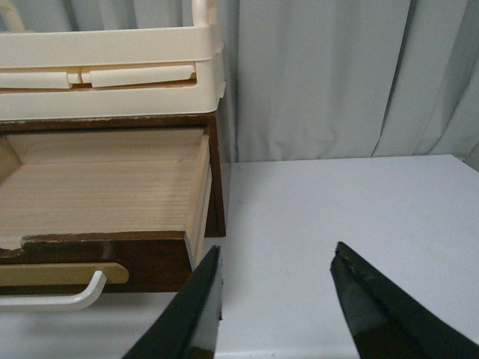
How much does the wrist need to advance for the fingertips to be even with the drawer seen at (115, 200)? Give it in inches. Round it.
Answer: approx. 10 in
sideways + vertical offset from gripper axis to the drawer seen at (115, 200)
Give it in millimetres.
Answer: 173 mm left, then 146 mm down
